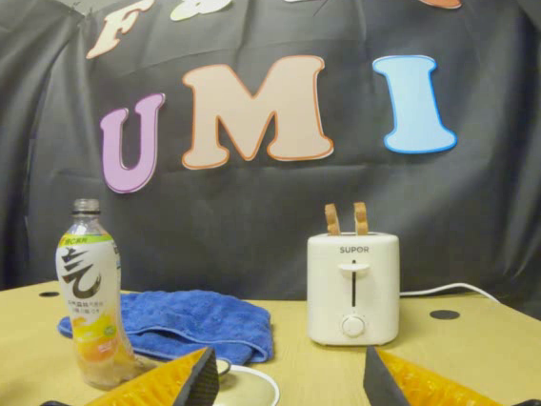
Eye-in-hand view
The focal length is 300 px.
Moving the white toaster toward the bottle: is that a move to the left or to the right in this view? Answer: Left.
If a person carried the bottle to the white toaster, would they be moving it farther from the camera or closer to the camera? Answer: Farther.
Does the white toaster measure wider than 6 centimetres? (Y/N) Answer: Y.
